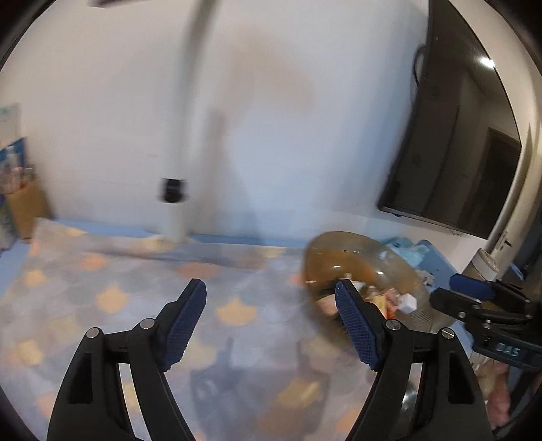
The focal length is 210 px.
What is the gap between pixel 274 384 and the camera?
0.655 ft

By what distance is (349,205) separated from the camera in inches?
17.45

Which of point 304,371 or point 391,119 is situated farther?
point 391,119

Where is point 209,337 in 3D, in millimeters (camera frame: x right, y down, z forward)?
(-77, 144, 236)

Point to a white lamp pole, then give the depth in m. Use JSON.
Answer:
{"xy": [179, 189], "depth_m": 0.272}

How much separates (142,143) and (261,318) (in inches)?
13.40

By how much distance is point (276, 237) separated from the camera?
45.2 cm

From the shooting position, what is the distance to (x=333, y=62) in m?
0.265

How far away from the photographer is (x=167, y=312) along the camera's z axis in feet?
0.248

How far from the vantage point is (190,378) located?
0.594 ft

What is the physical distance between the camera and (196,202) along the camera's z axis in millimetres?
369

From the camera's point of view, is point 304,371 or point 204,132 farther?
point 204,132

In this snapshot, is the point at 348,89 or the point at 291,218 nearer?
the point at 348,89

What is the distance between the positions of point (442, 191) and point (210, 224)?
1.677ft

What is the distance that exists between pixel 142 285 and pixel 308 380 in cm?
26.0

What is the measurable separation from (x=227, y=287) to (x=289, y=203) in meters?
0.203

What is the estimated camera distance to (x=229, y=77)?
0.854 feet

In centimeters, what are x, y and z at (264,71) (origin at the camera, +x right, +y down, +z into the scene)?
(-0.7, -24.6, 26.4)
